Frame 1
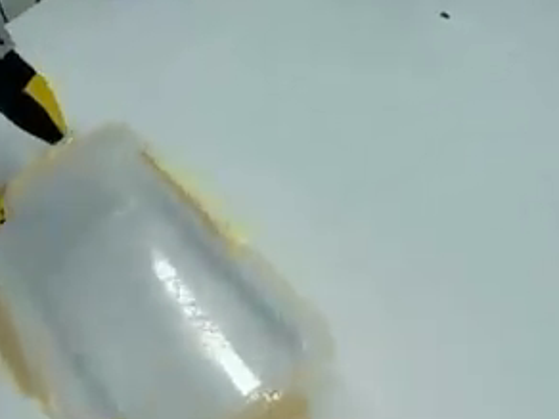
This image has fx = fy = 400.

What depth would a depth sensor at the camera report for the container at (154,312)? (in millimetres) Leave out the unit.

222

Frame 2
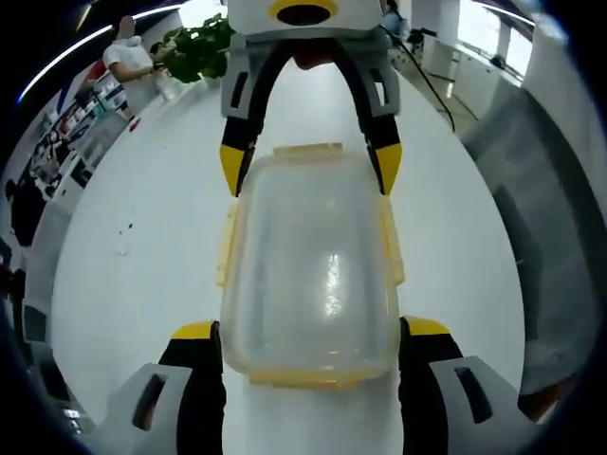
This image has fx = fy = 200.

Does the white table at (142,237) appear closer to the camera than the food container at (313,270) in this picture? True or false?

false

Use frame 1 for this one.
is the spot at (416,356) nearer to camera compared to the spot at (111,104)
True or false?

true

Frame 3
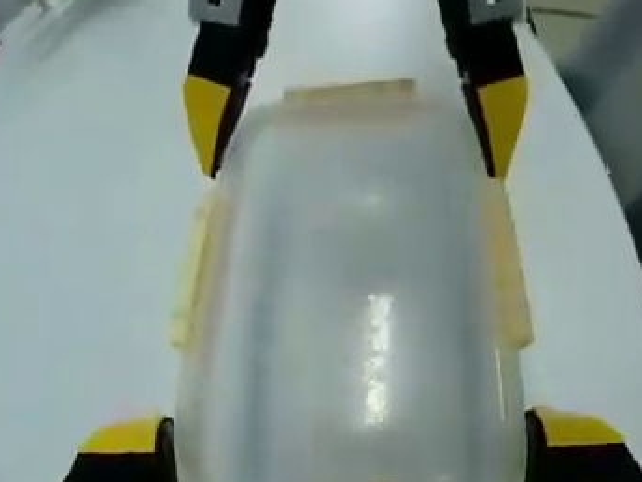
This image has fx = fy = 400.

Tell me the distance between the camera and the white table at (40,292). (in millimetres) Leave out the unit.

240

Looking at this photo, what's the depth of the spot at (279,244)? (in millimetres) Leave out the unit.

197

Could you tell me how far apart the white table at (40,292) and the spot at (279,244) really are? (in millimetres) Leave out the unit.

198

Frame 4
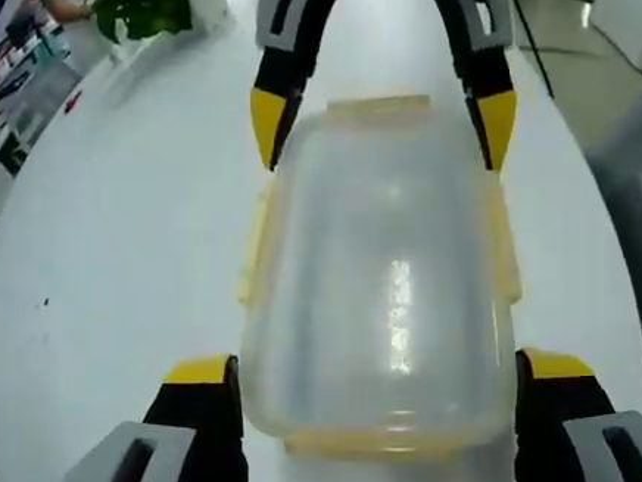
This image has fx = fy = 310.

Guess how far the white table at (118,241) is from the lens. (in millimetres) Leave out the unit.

282

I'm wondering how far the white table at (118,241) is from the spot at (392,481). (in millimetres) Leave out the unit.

319

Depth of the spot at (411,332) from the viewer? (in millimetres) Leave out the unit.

158

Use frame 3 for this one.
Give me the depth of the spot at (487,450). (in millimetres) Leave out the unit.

133

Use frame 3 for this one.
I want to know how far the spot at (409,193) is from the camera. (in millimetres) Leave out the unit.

201

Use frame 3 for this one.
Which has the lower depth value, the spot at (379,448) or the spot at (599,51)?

spot at (379,448)

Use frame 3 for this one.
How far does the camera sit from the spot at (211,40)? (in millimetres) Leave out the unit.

142

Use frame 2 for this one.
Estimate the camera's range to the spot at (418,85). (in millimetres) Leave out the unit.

2005

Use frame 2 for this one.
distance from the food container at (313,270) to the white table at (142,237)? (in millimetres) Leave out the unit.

273

